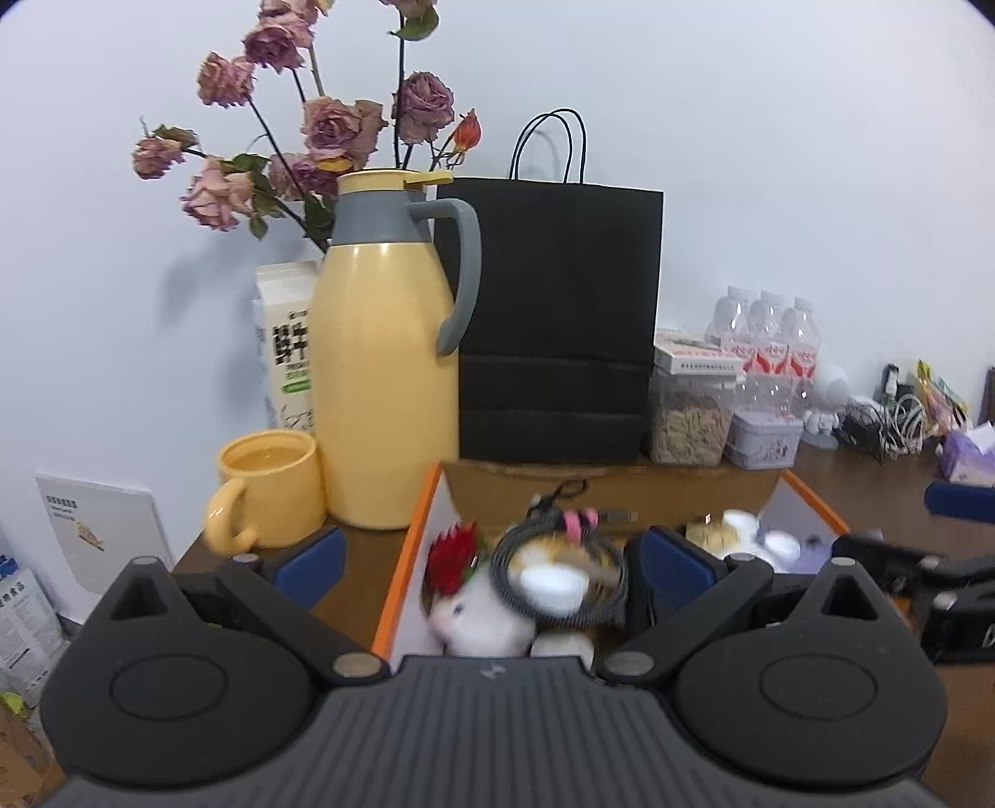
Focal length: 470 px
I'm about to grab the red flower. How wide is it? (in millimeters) About 32 millimeters
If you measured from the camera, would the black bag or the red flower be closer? The red flower
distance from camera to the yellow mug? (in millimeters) About 350 millimeters
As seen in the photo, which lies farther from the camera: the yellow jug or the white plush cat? The yellow jug
